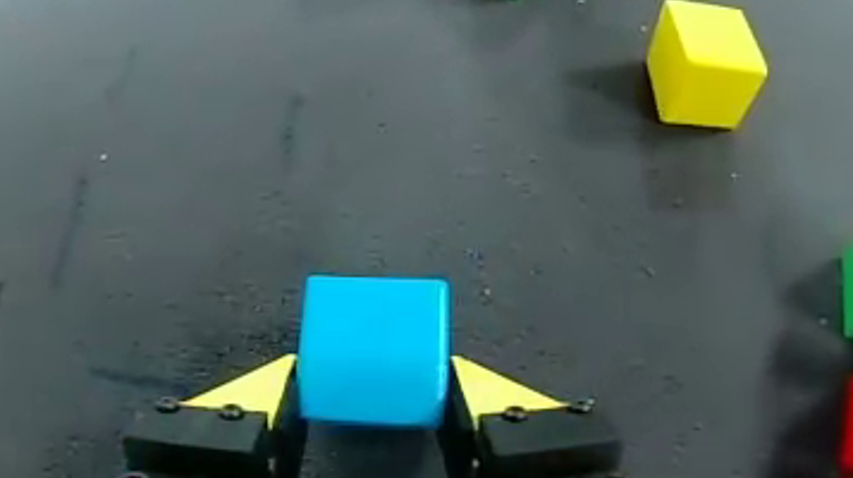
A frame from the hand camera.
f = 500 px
Hey, how wide's the free blue cube at [373, 364]? Measure in m.
0.030 m
Camera-to-free blue cube at [373, 364] range? Measure in m.
0.094 m
So how far is the yellow cube at [708, 68] from the free blue cube at [373, 364]? Measure in m.
0.127 m
I'd like the distance from the camera to the yellow cube at [708, 68]. Measure in m.
0.125 m
